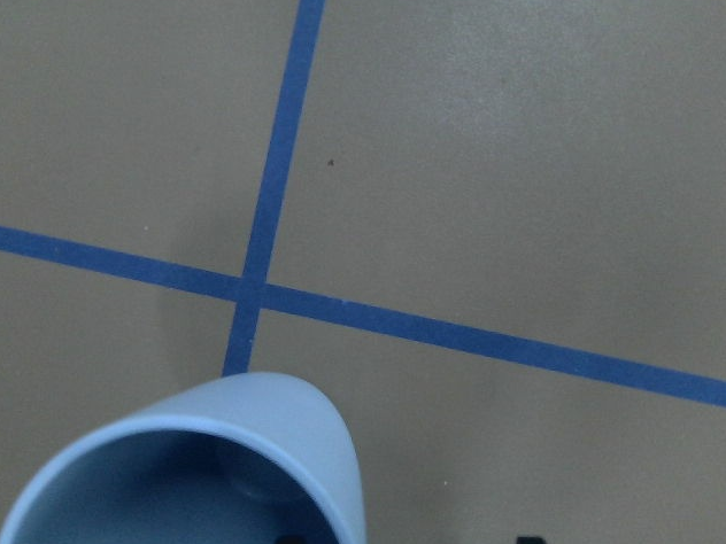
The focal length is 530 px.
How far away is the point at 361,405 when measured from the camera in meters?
0.213

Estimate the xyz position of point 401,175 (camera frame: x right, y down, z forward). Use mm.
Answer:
(15, -39, 210)

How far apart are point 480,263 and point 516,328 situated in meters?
0.029

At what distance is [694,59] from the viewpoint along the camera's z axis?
204 mm

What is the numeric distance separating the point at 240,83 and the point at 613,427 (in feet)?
0.661

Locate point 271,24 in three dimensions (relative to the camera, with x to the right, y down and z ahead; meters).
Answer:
(-0.037, -0.099, 0.212)

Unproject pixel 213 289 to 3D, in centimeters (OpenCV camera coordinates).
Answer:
(-6.1, 0.7, 21.5)

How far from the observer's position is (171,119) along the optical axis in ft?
0.705

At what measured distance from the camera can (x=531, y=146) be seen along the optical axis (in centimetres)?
20.8

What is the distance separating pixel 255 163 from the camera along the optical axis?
213mm

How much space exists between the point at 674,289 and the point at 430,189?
0.336 feet

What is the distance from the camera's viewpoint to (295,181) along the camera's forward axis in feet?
0.698

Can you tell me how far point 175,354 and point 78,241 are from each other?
6.1 centimetres

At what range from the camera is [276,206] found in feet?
0.699

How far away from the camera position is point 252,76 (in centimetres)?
21.3

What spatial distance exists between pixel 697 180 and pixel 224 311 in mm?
193

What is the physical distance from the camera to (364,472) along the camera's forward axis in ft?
0.698

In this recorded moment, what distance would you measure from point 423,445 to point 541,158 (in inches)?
4.83
